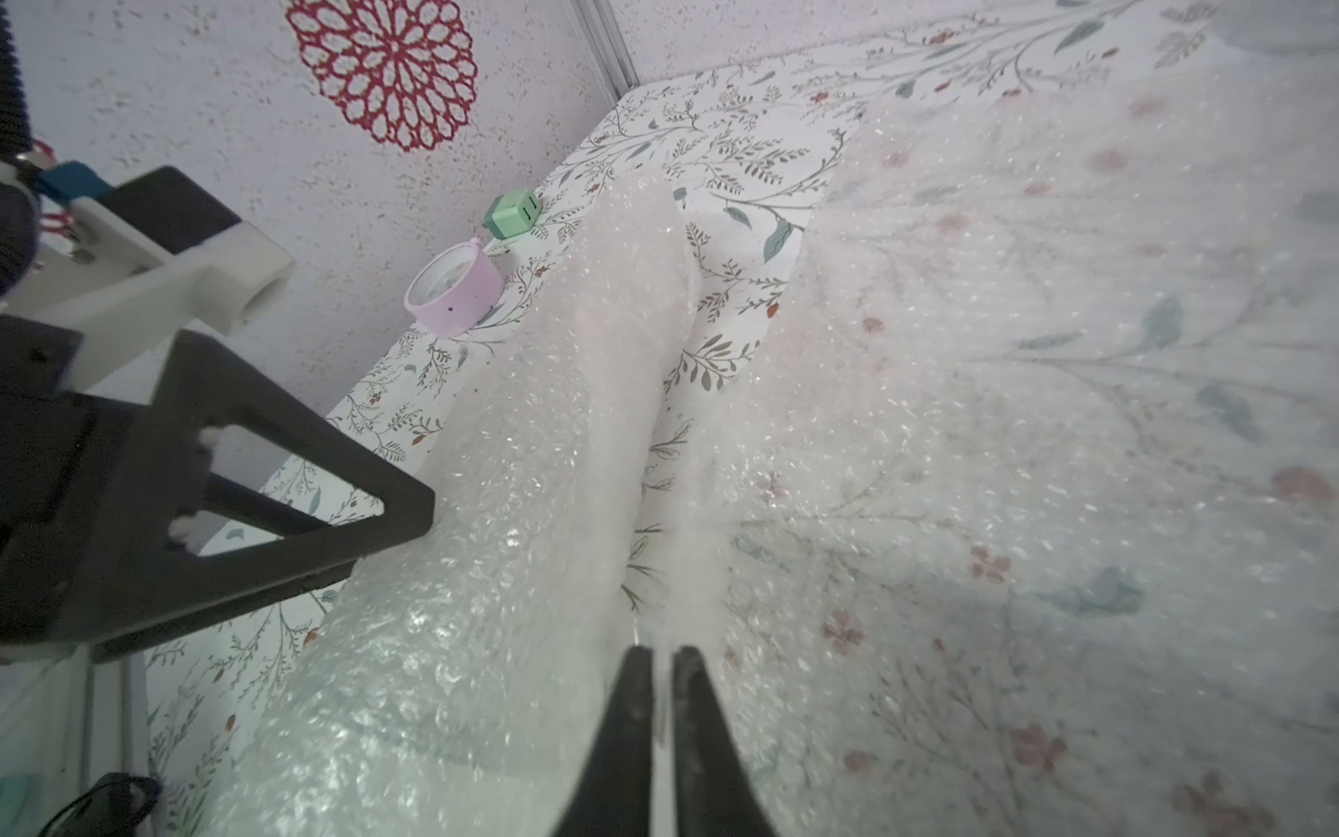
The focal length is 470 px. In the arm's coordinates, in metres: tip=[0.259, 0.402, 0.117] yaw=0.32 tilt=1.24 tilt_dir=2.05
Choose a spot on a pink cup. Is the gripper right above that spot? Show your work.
Pink cup: pixel (453, 291)
Spot straight below the gripper: (666, 677)
Offset right in the picture ≈ -0.218 m
Offset up in the picture ≈ 0.312 m
Picture right, in the arm's axes = (cos(yaw), sin(yaw)) = (cos(0.32), sin(0.32)) = (0.949, 0.315)
Picture up, in the arm's axes = (-sin(yaw), cos(yaw)) = (-0.315, 0.949)
Move = offset right × picture right + offset up × picture up = -0.218 × (0.949, 0.315) + 0.312 × (-0.315, 0.949) = (-0.305, 0.227) m
New position = tip + move = (0.259, 0.402) + (-0.305, 0.227) = (-0.046, 0.629) m
Length of the move = √((-0.305)² + 0.227²) = 0.380 m
Lined up (within 0.02 m)? 0.380 ≥ 0.02, so no
